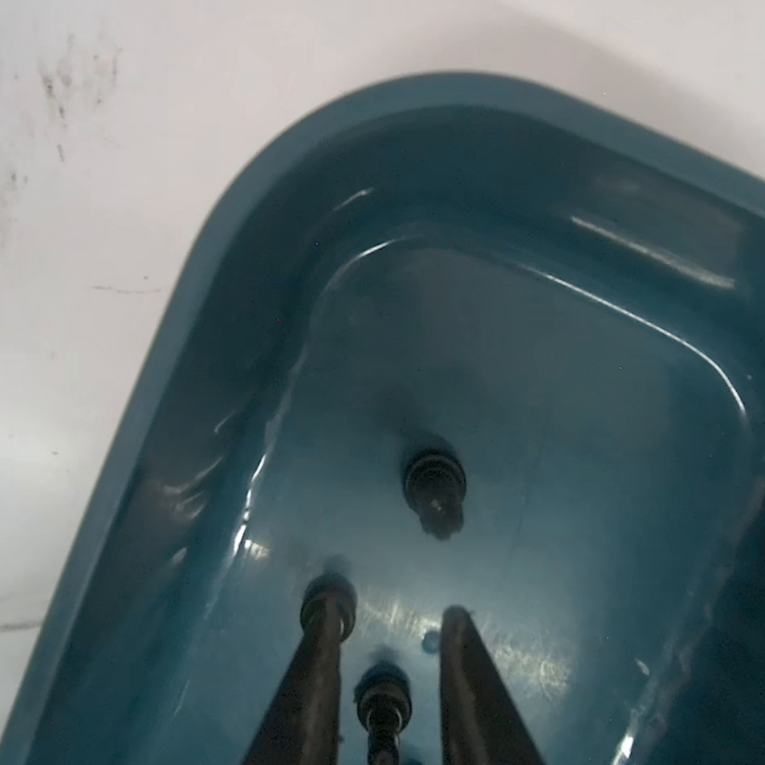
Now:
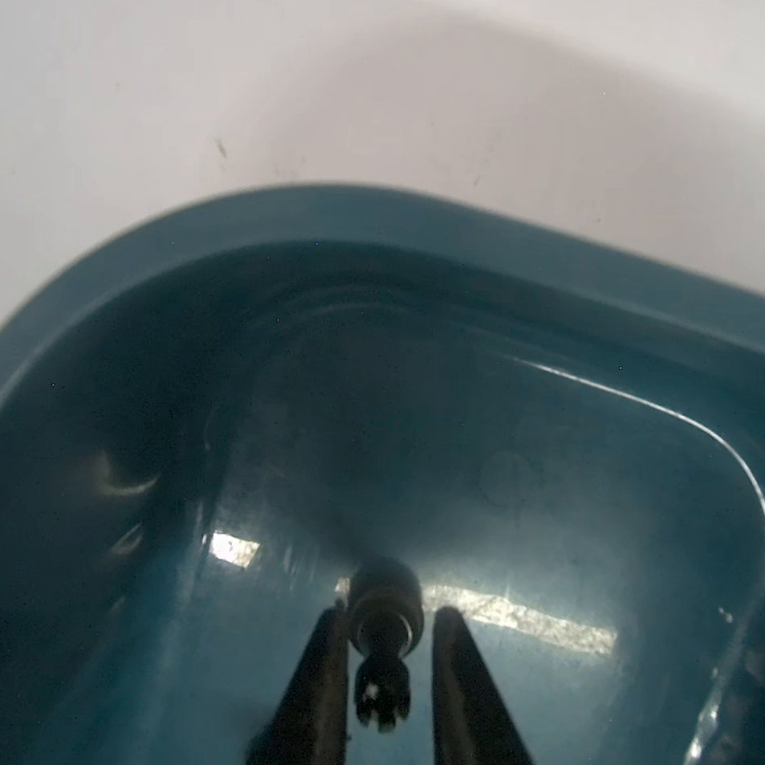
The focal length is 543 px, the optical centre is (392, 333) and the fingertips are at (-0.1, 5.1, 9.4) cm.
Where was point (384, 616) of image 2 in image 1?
[435, 472]
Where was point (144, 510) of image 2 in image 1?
[246, 400]
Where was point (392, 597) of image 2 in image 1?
[440, 461]
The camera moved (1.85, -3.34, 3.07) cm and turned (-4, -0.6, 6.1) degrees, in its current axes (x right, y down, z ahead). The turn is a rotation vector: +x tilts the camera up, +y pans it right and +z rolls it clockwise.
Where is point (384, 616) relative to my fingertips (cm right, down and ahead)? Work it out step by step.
In image 1: (435, 472)
Lens distortion: small
With the camera's turn undone = (435, 472) rotated by (4, 0.6, -6.1) degrees = (452, 427)
Disparity in y = 427 − 616 = -189 px
Pixels from centre = 427 − 333 = 94 px
Depth = (focal length × move down − pixels from centre × move ahead) ÷ disparity = (543 × (-3.34) − 94 × 3.07) ÷ (-189) = (-1813.62 − 288.58) ÷ (-189) = -2102.2 ÷ (-189) = 11.1 cm
Right of the camera ≈ -0.2 cm
Down from the camera ≈ 5.4 cm
Offset = (right, down, depth) − fingertips = (-0.2, 5.4, 11.1) − (-0.1, 5.1, 9.4) = (-0.1, 0.3, 1.7) cm
Between the fingers? maybe
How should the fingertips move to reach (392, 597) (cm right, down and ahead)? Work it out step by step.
In image 1: (440, 461)
Lens distortion: small
With the camera's turn undone = (440, 461) rotated by (4, 0.6, -6.1) degrees = (456, 416)
Disparity in y = 416 − 597 = -181 px
Pixels from centre = 416 − 333 = 83 px
Depth = (focal length × move down − pixels from centre × move ahead) ÷ disparity = (543 × (-3.34) − 83 × 3.07) ÷ (-181) = (-1813.62 − 254.81) ÷ (-181) = -2068.43 ÷ (-181) = 11.4 cm
Right of the camera ≈ 0.0 cm
Down from the camera ≈ 5.2 cm
Offset = (right, down, depth) − fingertips = (0.0, 5.2, 11.4) − (-0.1, 5.1, 9.4) = (0.1, 0.1, 2.0) cm
Between the fingers? no
